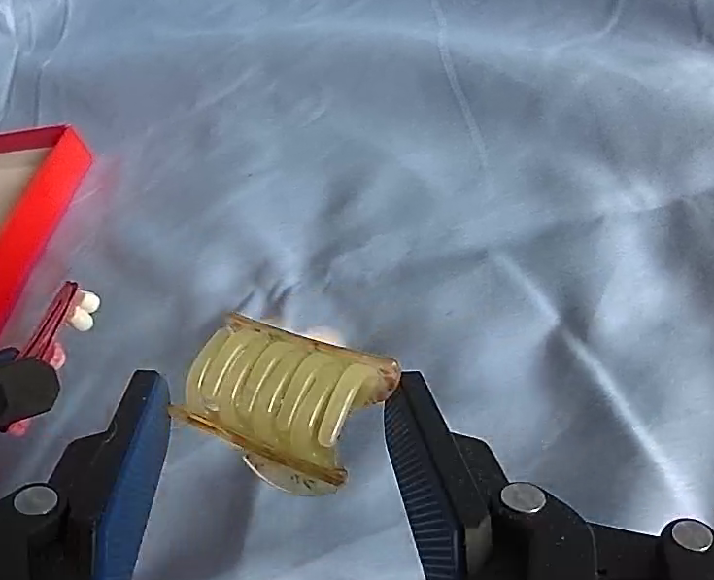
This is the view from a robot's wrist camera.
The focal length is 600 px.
range to the surface at (364, 198) - 8.5in
estimated 3D distance, the surface at (95, 54) to the surface at (515, 416) - 13.8in
more remote of the surface at (33, 90) and the surface at (655, 554) - the surface at (33, 90)
the surface at (364, 198) to the surface at (33, 90) dist - 12.4in
sensor-to-surface at (490, 294) distance - 7.0in
distance from camera to the surface at (575, 163) - 7.5in
